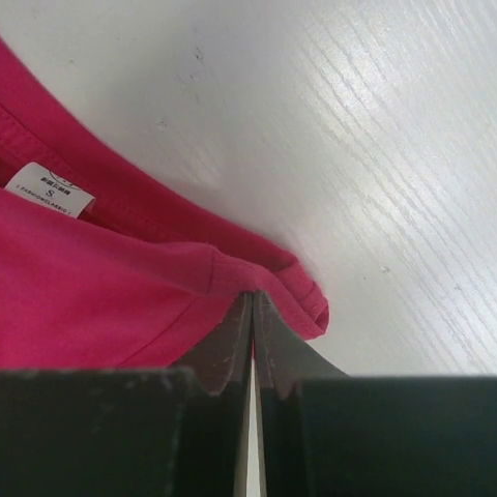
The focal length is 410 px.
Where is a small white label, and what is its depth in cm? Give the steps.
Pixel: (32, 183)
Opposite edges: (44, 205), (57, 176)
Span in pixels = sqrt((57 - 44)^2 + (205 - 176)^2) = 32 px
Physical span: about 1.2 cm
Distance = focal length * physical span / span in pixels = 410 * 1.2 / 32 = 15.4 cm
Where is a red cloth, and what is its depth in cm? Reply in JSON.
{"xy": [122, 285], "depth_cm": 16.2}
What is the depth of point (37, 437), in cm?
3.1
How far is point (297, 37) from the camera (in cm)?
14.3
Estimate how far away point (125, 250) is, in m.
0.152
